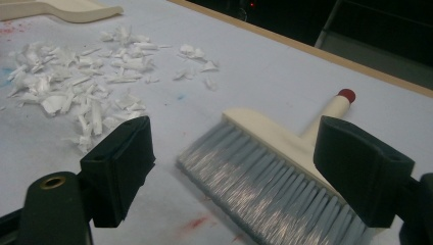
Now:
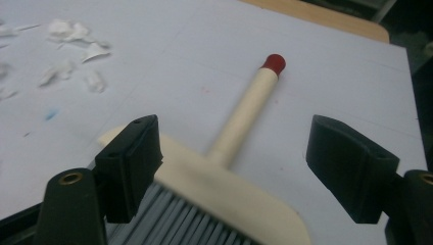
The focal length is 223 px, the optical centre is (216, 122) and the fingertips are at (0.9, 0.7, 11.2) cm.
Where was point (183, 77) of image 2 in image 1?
[272, 93]
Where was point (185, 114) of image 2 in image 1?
[275, 116]
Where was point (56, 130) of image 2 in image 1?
[185, 106]
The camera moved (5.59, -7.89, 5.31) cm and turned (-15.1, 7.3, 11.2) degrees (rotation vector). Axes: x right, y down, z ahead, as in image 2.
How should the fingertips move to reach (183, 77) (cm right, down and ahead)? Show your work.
Match in image 1: (272, 93)
Lens distortion: small
Without the rotation = (272, 93) rotated by (15.1, -7.3, -11.2) degrees = (233, 23)
Disparity in y = 23 − 77 = -54 px
Pixels from centre = 23 − 122 = -99 px
Depth = (focal length × move down − pixels from centre × move ahead) / disparity = (223 × (-7.89) − (-99) × 5.31) / (-54) = (-1759.47 − (-525.69)) / (-54) = -1233.78 / (-54) = 22.8 cm
Right of the camera = (x − centre x) × depth / focal length = (183 − 216) × 22.8 / 223 = -3.4 cm
Down from the camera = (y − centre y) × depth / focal length = (77 − 122) × 22.8 / 223 = -4.6 cm
Offset = (right, down, depth) − fingertips = (-3.4, -4.6, 22.8) − (0.9, 0.7, 11.2) = (-4.3, -5.3, 11.6) cm
Between the fingers? no
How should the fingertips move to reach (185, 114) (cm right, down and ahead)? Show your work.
Match in image 1: (275, 116)
Lens distortion: small
Without the rotation = (275, 116) rotated by (15.1, -7.3, -11.2) degrees = (239, 47)
Disparity in y = 47 − 114 = -67 px
Pixels from centre = 47 − 122 = -75 px
Depth = (focal length × move down − pixels from centre × move ahead) / disparity = (223 × (-7.89) − (-75) × 5.31) / (-67) = (-1759.47 − (-398.25)) / (-67) = -1361.22 / (-67) = 20.3 cm
Right of the camera = (x − centre x) × depth / focal length = (185 − 216) × 20.3 / 223 = -2.8 cm
Down from the camera = (y − centre y) × depth / focal length = (114 − 122) × 20.3 / 223 = -0.7 cm
Offset = (right, down, depth) − fingertips = (-2.8, -0.7, 20.3) − (0.9, 0.7, 11.2) = (-3.7, -1.4, 9.1) cm
Between the fingers? no
